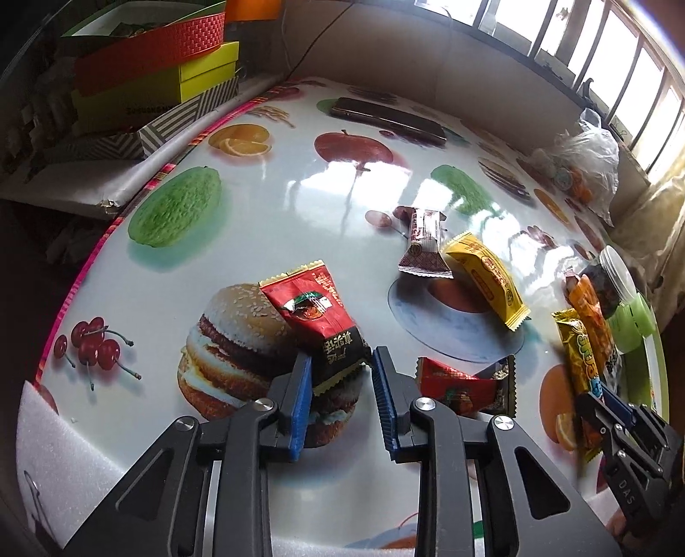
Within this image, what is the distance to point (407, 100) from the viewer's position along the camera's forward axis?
408mm

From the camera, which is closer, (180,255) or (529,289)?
(180,255)

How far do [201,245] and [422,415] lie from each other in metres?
0.155

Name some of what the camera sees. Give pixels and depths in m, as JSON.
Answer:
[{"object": "red-and-black snack packet", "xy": [317, 318], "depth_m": 0.115}, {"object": "counter", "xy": [256, 214], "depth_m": 0.174}]

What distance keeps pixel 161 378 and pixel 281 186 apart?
0.160m

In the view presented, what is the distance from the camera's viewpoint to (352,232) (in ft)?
0.590

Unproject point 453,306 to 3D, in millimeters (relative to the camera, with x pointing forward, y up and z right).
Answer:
(162, -12, 74)

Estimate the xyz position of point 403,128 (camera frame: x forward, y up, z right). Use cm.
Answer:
(29.9, 21.3, 8.5)

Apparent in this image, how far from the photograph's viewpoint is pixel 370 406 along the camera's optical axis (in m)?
0.122

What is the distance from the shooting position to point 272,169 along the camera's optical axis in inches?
8.01

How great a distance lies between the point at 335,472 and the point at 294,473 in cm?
1.9

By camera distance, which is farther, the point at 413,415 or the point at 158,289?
the point at 158,289

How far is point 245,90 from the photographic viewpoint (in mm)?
338

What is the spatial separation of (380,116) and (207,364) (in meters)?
0.348

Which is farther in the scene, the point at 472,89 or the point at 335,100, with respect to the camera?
the point at 472,89

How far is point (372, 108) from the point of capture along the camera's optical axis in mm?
316

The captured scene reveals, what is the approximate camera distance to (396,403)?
0.260 ft

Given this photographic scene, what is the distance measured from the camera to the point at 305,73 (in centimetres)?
40.5
